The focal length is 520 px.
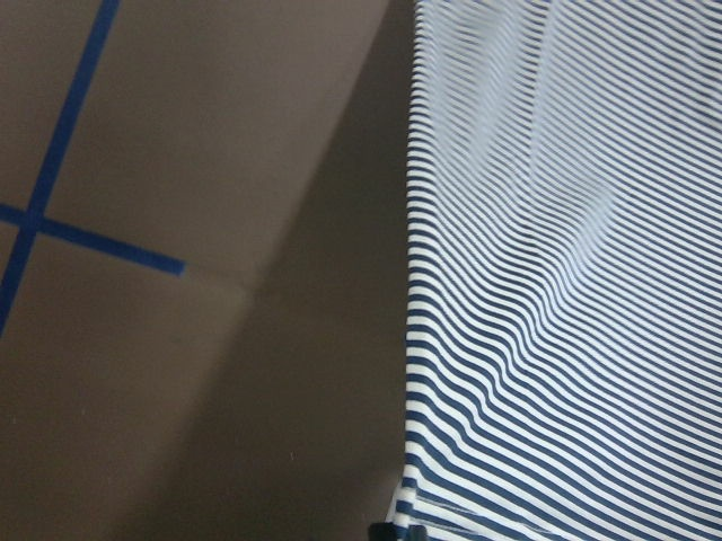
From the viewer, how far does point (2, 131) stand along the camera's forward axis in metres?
0.300

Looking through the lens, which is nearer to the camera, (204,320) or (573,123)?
(204,320)

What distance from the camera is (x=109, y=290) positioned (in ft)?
1.006

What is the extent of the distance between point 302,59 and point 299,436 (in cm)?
23.0

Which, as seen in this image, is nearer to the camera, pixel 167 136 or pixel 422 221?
pixel 422 221

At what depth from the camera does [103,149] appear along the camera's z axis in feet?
1.005

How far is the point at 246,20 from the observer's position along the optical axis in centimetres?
31.5

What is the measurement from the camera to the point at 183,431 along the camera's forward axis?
1.022 ft

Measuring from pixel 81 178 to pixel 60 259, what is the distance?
0.049m

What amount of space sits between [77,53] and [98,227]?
10.2 centimetres

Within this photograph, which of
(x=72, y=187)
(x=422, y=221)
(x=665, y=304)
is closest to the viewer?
(x=422, y=221)

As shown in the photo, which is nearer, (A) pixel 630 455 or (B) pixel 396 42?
(A) pixel 630 455

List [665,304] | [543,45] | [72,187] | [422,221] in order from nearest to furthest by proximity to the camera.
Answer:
[422,221]
[72,187]
[665,304]
[543,45]

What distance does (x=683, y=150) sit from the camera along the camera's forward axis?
1.226 ft

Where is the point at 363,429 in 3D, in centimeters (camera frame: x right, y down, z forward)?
(0.1, 9.6, 32.3)

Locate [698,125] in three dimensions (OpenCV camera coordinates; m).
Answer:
(0.244, -0.107, 0.379)

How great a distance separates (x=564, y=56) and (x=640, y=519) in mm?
290

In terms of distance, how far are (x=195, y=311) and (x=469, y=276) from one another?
161 mm

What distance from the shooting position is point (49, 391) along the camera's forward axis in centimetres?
30.3

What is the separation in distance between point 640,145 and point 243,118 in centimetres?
27.4

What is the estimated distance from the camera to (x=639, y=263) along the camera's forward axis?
33.2 cm

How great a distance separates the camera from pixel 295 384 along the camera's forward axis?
319 mm

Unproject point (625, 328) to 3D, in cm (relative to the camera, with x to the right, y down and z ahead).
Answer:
(15.8, 3.3, 31.4)
